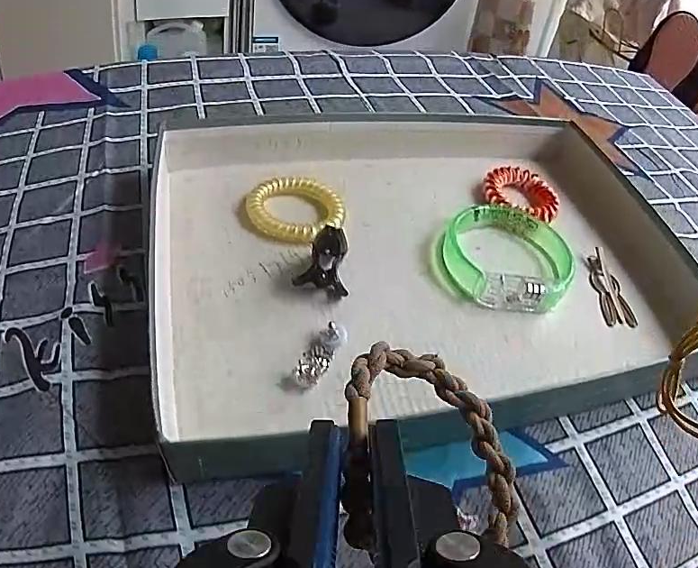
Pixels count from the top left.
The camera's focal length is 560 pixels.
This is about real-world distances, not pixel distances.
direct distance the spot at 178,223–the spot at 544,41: 154 centimeters
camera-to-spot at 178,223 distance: 30 centimeters
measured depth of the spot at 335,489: 10 centimeters
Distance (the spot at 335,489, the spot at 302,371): 14 centimeters
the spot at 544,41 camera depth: 149 centimeters
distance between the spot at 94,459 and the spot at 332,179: 22 centimeters
